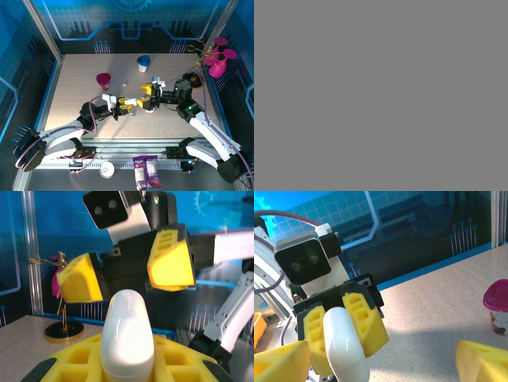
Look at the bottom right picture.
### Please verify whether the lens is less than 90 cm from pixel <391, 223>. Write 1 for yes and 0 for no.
1

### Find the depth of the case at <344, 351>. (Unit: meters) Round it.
0.11 m.

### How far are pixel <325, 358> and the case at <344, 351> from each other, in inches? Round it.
1 in.

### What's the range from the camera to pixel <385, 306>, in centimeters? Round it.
66 cm.

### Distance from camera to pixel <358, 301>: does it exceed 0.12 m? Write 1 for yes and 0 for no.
1

